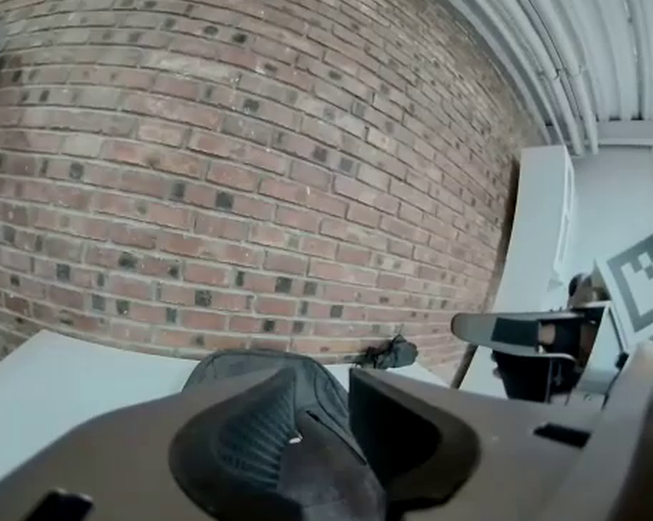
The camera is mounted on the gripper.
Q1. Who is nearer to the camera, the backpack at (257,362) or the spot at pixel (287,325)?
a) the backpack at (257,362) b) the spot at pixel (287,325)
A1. a

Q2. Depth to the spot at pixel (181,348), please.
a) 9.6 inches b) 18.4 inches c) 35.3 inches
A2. b

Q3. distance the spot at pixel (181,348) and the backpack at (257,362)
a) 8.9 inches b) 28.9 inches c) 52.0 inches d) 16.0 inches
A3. a

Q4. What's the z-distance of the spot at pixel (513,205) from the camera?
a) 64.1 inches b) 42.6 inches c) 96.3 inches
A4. b

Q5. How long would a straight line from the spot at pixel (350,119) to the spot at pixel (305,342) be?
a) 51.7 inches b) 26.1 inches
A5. b

